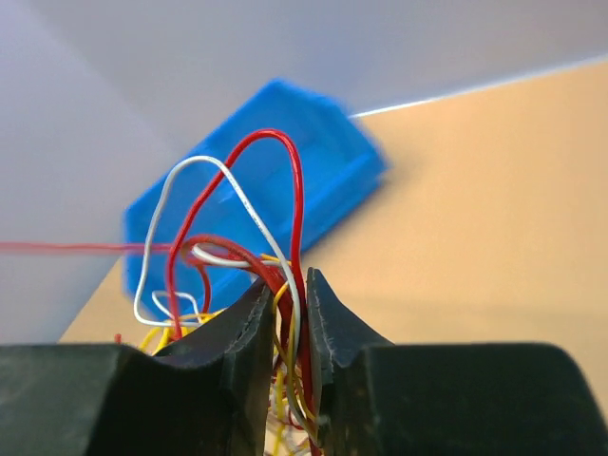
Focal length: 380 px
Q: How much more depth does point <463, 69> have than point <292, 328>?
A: 335 mm
